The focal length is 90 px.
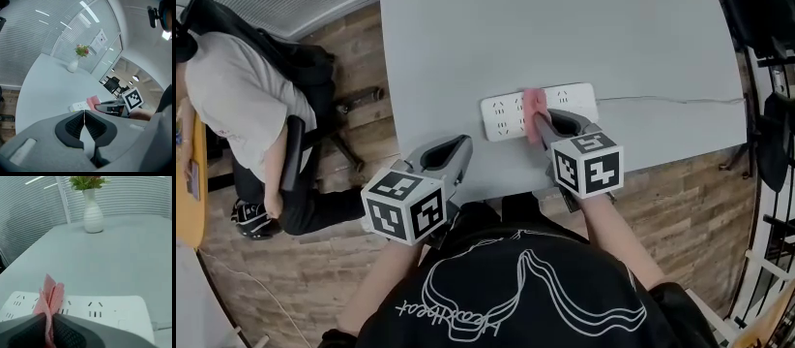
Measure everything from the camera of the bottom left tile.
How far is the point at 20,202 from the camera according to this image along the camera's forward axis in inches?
27.29

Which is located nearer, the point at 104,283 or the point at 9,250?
the point at 104,283

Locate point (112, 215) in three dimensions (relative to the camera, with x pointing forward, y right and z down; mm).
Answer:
(809, 255, -407)

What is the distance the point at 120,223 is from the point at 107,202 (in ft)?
1.053

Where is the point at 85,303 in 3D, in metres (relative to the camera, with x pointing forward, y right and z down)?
(0.123, 0.001, 0.057)

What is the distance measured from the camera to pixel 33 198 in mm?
695

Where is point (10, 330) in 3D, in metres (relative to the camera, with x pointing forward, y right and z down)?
(0.041, -0.052, 0.054)

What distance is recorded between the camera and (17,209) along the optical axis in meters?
0.725

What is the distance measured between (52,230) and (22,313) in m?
0.723

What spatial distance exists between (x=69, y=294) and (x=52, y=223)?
2.858ft

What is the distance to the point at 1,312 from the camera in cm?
9.5

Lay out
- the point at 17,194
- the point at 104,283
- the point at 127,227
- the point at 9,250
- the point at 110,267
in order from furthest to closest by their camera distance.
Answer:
the point at 9,250 > the point at 17,194 > the point at 127,227 > the point at 110,267 > the point at 104,283

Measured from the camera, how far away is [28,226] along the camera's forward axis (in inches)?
33.12

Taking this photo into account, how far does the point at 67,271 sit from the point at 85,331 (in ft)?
0.571

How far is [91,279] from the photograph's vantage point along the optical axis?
199 millimetres

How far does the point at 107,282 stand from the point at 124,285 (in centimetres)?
3.3

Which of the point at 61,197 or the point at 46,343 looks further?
the point at 61,197

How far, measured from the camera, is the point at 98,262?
0.248 metres

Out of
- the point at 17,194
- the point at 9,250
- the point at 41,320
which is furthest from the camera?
the point at 9,250

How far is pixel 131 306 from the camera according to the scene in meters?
0.116

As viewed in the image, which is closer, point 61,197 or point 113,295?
point 113,295

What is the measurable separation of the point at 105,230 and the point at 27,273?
422 mm

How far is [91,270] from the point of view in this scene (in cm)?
22.3
